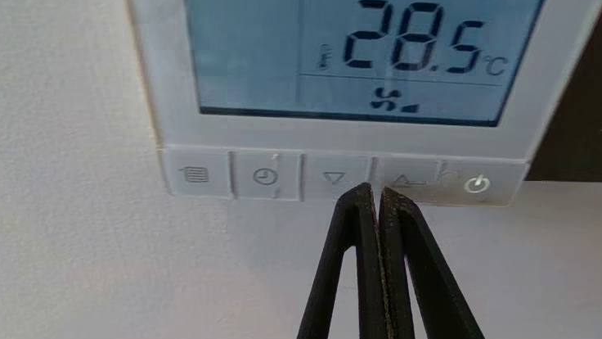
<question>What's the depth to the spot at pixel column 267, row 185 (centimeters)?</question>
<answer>11.7 cm</answer>
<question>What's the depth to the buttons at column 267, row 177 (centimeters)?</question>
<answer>11.6 cm</answer>
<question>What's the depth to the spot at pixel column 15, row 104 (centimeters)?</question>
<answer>12.9 cm</answer>
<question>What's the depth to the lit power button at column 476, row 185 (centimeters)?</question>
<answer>11.7 cm</answer>
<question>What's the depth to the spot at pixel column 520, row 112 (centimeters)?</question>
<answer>10.7 cm</answer>
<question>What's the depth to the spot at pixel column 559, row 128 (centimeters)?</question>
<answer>12.0 cm</answer>
